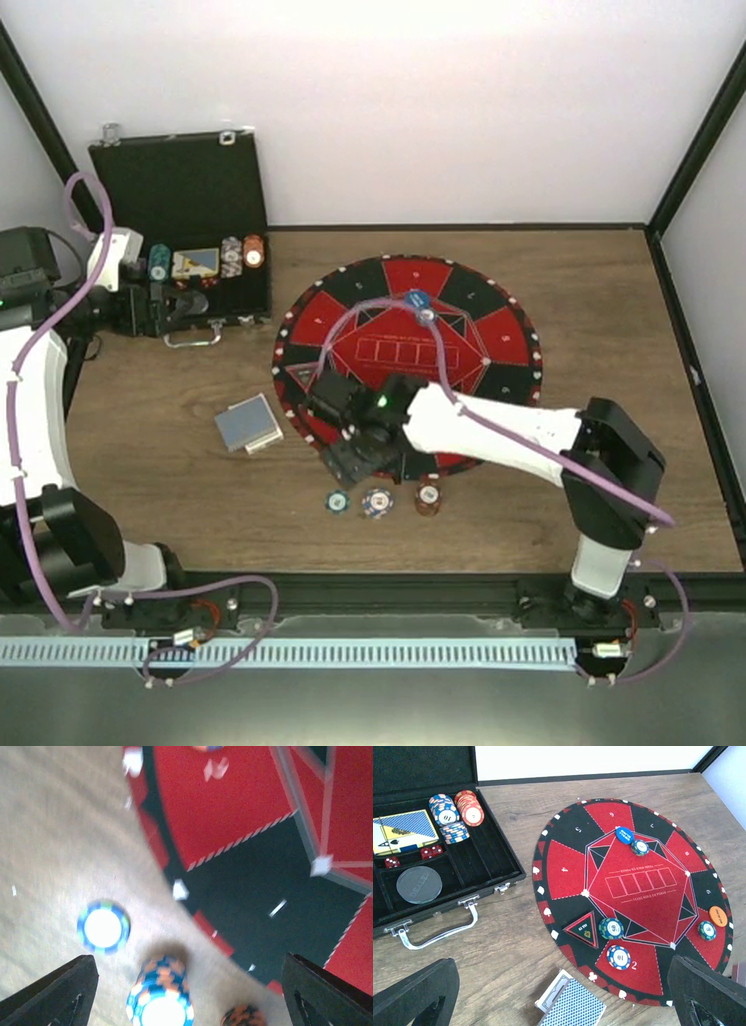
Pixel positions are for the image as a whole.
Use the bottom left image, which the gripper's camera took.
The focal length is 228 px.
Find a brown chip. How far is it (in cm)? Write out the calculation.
Location: (244, 1018)
Edges: (224, 1014), (263, 1014)
Apparent span = 263 - 224 = 39 px
Actual span ≈ 3.1 cm
Depth = focal length * actual span / apparent span = 228 * 3.1 / 39 = 18.1 cm
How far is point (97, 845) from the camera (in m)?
0.165
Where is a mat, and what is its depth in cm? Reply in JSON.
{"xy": [233, 816], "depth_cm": 16.2}
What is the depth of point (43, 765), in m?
0.155
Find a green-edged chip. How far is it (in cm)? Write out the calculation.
Location: (103, 927)
Edges: (85, 908), (122, 946)
Apparent span = sqrt((122 - 85)^2 + (946 - 908)^2) = 53 px
Actual span ≈ 4.0 cm
Depth = focal length * actual span / apparent span = 228 * 4.0 / 53 = 17.2 cm
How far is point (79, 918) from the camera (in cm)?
17.2
